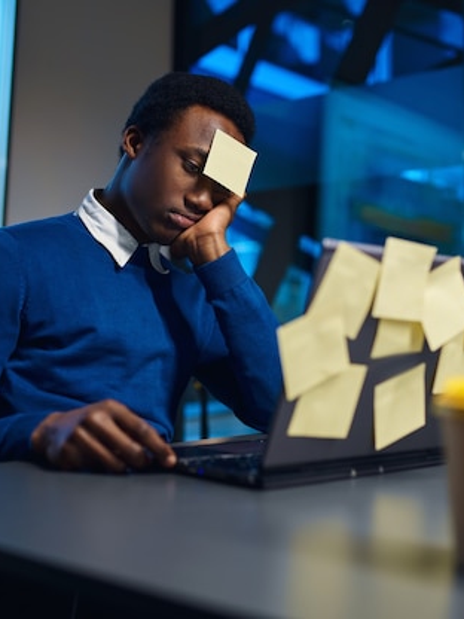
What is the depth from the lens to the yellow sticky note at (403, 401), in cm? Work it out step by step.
Edges: (424, 363), (376, 450)
Actual size parallel to the image plane ≈ 10.0 cm
Apparent size = √((424 − 376)² + (450 − 363)²) = 99 px
Focal length ≈ 810 px
Distance from the camera = focal length × actual size ÷ apparent size = 810 × 10.0 ÷ 99 = 81.8 cm
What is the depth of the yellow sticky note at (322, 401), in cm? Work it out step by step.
Edges: (352, 364), (329, 439)
Actual size parallel to the image plane ≈ 7.1 cm
Apparent size = √((352 − 329)² + (439 − 364)²) = 78 px
Distance from the camera = focal length × actual size ÷ apparent size = 810 × 7.1 ÷ 78 = 73.7 cm
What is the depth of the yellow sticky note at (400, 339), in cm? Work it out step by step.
Edges: (374, 338), (424, 338)
Actual size parallel to the image plane ≈ 4.7 cm
Apparent size = 424 − 374 = 50 px
Distance from the camera = focal length × actual size ÷ apparent size = 810 × 4.7 ÷ 50 = 76.1 cm
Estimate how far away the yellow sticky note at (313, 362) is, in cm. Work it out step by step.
Edges: (303, 315), (303, 393)
Actual size parallel to the image plane ≈ 6.8 cm
Apparent size = 393 − 315 = 78 px
Distance from the camera = focal length × actual size ÷ apparent size = 810 × 6.8 ÷ 78 = 70.6 cm
